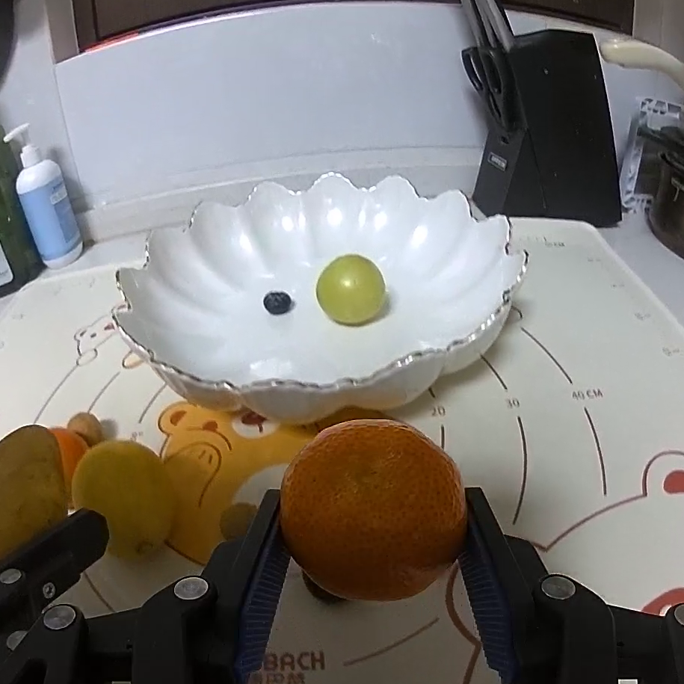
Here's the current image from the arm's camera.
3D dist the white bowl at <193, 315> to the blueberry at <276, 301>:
0.07m
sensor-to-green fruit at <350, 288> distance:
0.31m
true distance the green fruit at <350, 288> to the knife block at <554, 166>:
0.29m
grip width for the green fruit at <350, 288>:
0.05m
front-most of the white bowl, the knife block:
the white bowl
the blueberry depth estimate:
0.34m
